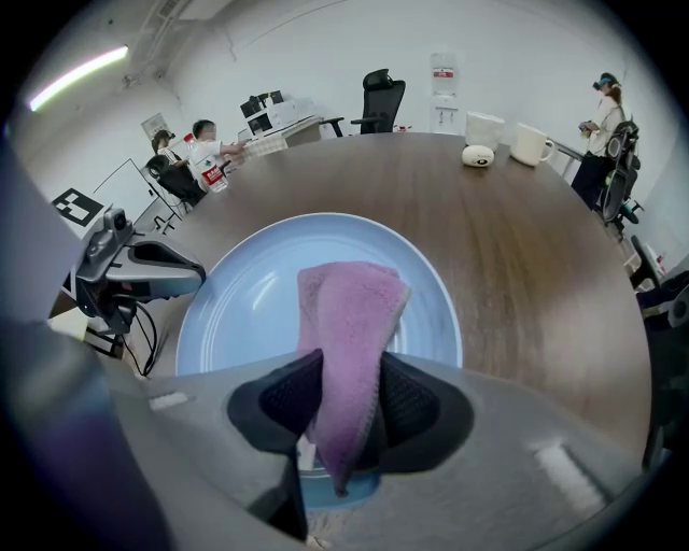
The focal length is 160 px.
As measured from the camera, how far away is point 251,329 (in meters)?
0.15

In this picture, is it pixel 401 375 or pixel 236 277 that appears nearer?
pixel 401 375

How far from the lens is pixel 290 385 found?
0.06 metres

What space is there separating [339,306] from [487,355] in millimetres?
126

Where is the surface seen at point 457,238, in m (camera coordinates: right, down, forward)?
(0.127, -0.038, 0.167)

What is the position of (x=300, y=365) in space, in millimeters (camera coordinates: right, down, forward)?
(-24, 49, 76)

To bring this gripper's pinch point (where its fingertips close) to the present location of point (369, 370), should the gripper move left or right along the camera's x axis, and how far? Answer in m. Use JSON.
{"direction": "right", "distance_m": 0.020}

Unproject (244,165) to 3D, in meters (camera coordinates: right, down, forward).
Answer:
(-0.478, -0.497, 0.611)

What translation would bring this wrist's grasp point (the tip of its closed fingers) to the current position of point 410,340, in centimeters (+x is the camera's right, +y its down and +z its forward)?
(5.4, -0.1, 0.6)

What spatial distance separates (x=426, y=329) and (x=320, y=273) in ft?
0.29

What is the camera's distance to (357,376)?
8.5cm

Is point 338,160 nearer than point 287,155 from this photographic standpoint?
Yes

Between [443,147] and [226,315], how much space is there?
1.825ft

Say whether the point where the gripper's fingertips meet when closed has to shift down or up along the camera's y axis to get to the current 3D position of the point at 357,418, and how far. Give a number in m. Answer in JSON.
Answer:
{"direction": "down", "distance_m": 0.036}

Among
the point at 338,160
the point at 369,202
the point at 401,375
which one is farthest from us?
the point at 338,160

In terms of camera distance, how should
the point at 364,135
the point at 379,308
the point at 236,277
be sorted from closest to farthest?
the point at 379,308
the point at 236,277
the point at 364,135

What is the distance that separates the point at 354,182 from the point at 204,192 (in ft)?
6.44

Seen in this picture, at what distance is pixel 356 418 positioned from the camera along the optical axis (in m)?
0.08

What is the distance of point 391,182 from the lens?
0.26m

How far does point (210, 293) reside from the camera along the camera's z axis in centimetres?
16.0

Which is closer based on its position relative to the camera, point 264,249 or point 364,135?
point 264,249

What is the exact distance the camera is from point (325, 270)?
0.12m

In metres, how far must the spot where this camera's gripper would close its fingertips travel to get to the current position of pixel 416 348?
0.06

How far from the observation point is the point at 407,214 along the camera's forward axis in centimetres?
20.3

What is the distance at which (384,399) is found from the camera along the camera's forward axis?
0.08m

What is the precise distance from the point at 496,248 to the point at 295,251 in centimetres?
23.7

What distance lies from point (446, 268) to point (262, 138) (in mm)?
2117
